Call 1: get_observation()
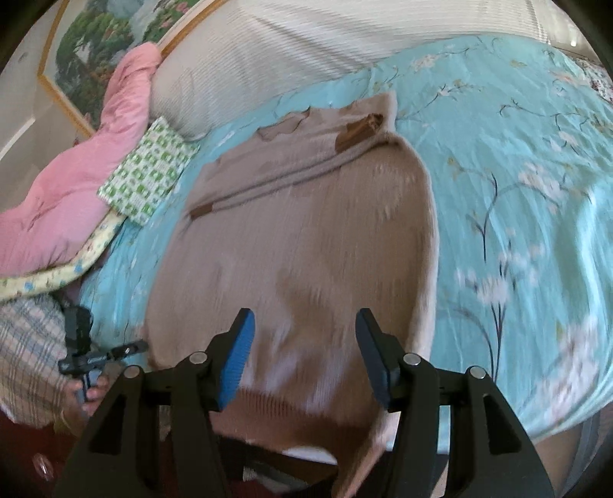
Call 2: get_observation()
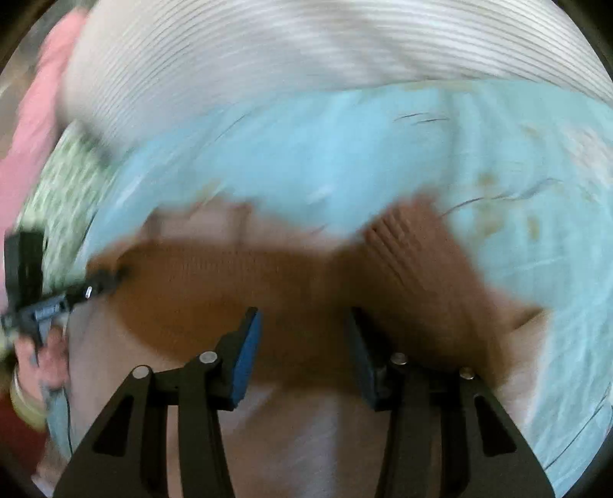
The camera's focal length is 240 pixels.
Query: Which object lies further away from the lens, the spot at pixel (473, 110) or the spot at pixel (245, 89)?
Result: the spot at pixel (245, 89)
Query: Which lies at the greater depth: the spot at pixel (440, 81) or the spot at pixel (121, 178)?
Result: the spot at pixel (121, 178)
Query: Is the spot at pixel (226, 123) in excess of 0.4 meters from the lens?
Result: no
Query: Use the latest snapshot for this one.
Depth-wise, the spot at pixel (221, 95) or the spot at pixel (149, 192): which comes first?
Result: the spot at pixel (221, 95)
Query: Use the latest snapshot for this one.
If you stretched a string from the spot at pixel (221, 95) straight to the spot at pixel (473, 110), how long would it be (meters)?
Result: about 0.312 meters
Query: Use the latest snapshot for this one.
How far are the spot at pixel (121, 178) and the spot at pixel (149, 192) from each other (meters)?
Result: about 0.227 meters
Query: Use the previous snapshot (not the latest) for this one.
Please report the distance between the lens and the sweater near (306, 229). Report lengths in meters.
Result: about 0.256 meters
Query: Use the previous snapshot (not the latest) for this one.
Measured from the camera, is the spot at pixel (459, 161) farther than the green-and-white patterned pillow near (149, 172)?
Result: no
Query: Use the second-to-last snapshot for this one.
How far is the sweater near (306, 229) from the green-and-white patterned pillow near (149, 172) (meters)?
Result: about 0.655 meters
